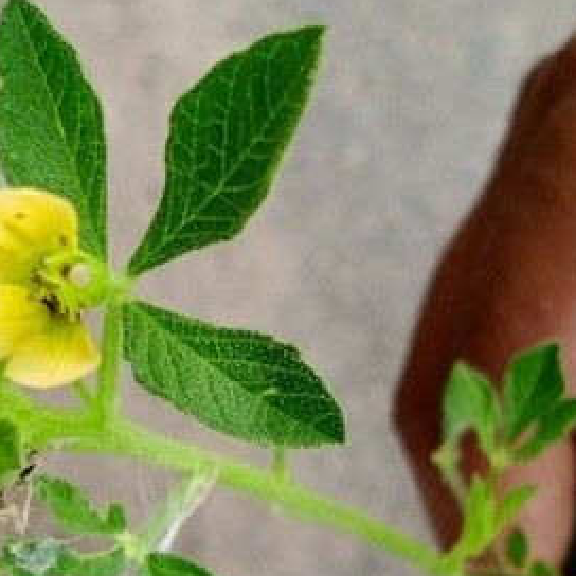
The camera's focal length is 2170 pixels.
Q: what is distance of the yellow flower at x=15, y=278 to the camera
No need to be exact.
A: 0.29 m.
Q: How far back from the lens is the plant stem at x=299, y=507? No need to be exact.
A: 0.34 m.
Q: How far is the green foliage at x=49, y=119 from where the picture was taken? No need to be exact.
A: 0.29 m.
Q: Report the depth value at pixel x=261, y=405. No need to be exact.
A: 0.29 m.
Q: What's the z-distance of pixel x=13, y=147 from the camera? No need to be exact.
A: 0.29 m.
